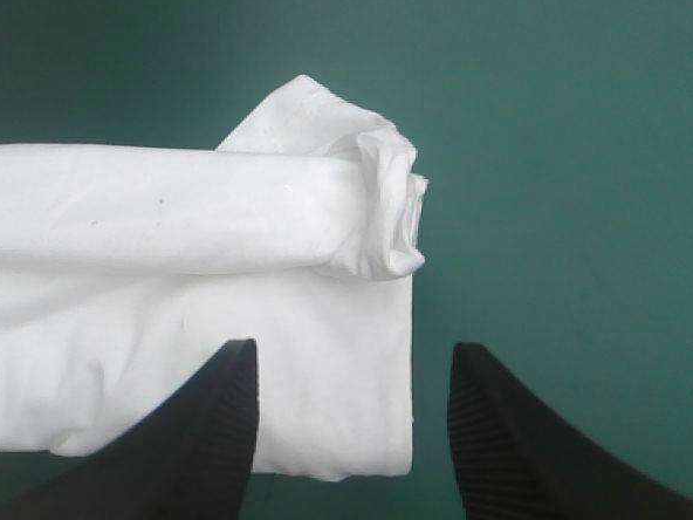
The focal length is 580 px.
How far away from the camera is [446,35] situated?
259mm

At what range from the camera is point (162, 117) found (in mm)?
265

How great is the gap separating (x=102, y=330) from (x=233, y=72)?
0.437ft

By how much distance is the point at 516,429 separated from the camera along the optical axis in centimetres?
8.6

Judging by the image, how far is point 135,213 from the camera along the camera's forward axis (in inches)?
9.08

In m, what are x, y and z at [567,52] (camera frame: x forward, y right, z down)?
(0.258, 0.099, -0.094)

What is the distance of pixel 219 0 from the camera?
260mm

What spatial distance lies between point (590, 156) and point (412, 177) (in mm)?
92

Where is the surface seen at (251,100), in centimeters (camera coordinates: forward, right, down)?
(26.3, -4.4, -7.4)

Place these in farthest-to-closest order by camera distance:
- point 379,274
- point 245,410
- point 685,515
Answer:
1. point 379,274
2. point 245,410
3. point 685,515

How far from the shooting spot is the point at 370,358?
0.242 meters

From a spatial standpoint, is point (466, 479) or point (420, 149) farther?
point (420, 149)

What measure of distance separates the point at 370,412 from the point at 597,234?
131 millimetres

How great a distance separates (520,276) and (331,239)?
9.5 cm

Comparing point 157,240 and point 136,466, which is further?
point 157,240

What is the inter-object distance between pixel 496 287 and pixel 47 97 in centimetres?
22.4

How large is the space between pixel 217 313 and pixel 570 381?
0.162m

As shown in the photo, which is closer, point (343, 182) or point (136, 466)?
point (136, 466)

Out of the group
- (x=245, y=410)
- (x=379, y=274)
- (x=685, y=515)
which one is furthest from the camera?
(x=379, y=274)

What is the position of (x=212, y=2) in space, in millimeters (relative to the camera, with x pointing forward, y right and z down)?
(261, -61, -118)

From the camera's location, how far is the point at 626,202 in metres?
0.263

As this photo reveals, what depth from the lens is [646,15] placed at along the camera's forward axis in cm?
25.6

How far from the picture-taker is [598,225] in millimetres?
264
